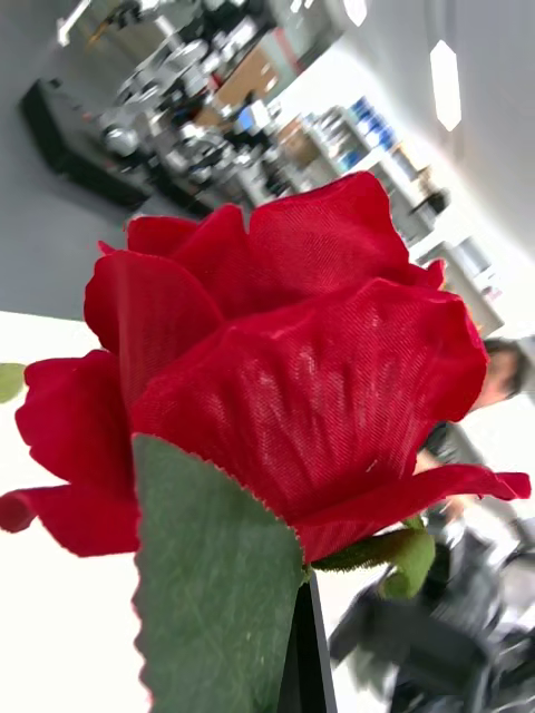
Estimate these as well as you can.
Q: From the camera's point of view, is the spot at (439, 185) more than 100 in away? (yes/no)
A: Yes
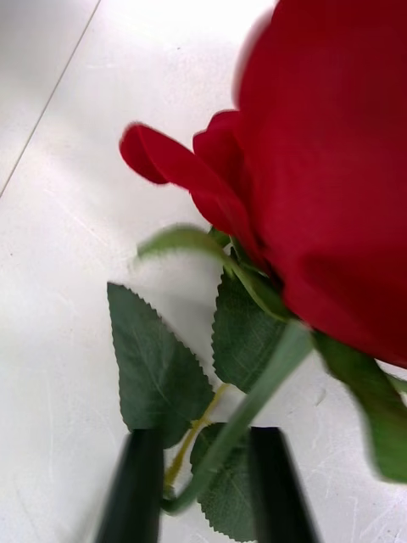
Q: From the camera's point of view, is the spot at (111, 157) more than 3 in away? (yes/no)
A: Yes
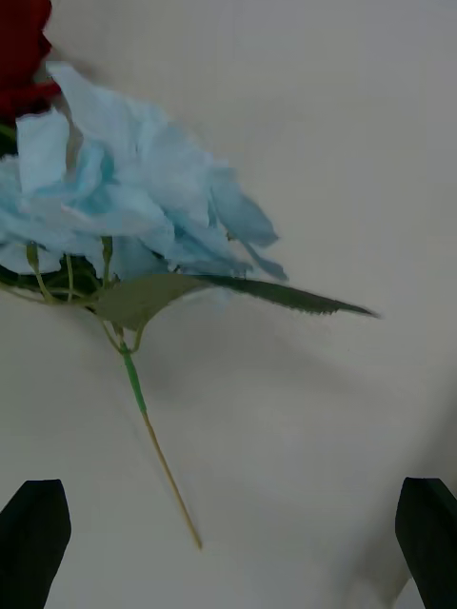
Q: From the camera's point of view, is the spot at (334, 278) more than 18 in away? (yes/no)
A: No
